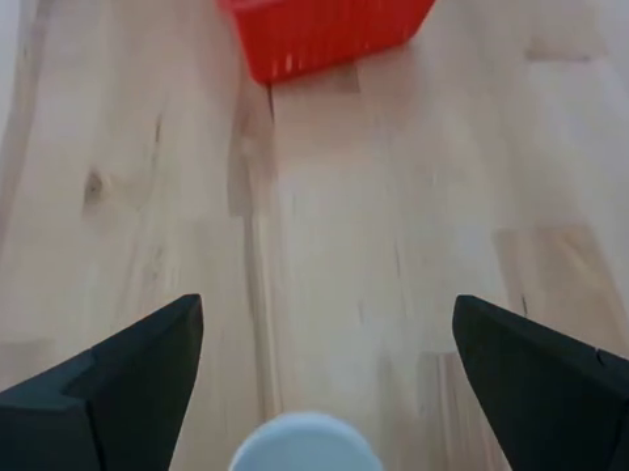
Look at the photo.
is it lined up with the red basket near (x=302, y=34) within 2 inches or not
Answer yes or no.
No
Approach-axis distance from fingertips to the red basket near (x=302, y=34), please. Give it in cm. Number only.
12
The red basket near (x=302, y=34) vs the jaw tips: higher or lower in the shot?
Higher
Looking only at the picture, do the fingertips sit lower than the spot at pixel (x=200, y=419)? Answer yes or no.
No
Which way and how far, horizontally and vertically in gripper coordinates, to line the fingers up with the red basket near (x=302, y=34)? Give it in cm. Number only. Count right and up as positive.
[-1, 8]
